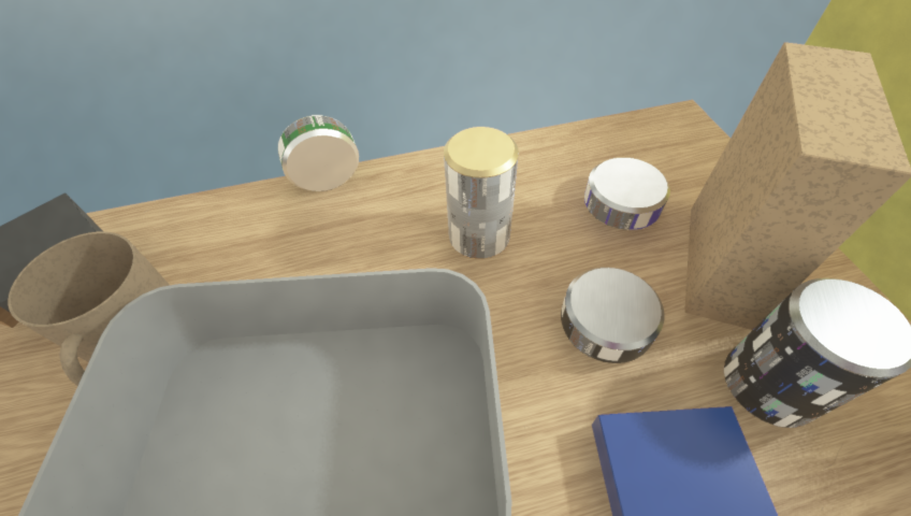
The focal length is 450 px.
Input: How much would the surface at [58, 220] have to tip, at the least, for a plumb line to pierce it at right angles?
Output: approx. 0°
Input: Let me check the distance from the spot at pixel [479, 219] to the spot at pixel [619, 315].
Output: approx. 14.9 cm
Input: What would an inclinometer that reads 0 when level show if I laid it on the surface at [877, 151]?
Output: approx. 0°
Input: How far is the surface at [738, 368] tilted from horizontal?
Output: approx. 90°
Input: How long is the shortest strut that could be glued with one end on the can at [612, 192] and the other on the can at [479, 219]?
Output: approx. 9.3 cm
